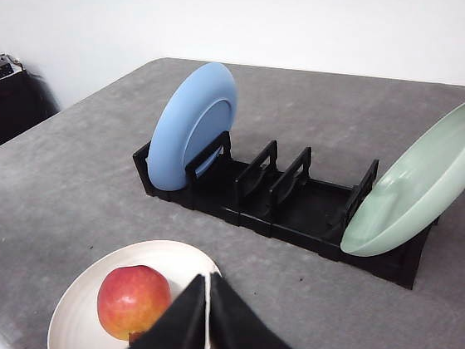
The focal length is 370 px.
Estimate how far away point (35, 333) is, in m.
0.452
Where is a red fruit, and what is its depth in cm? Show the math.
Position in the image: (134, 294)
Endpoints: (103, 328), (156, 271)
Span in the image = sqrt((156 - 103)^2 + (328 - 271)^2) = 78 px
Real span: about 7.8 cm
Distance = focal length * real span / span in the image = 370 * 7.8 / 78 = 37.0 cm
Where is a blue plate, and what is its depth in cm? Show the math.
Position in the image: (200, 110)
Endpoints: (149, 177), (230, 74)
Span in the image = sqrt((230 - 149)^2 + (177 - 74)^2) = 131 px
Real span: about 18.2 cm
Distance = focal length * real span / span in the image = 370 * 18.2 / 131 = 51.4 cm
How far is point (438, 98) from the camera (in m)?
0.666
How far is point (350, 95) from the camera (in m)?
0.737
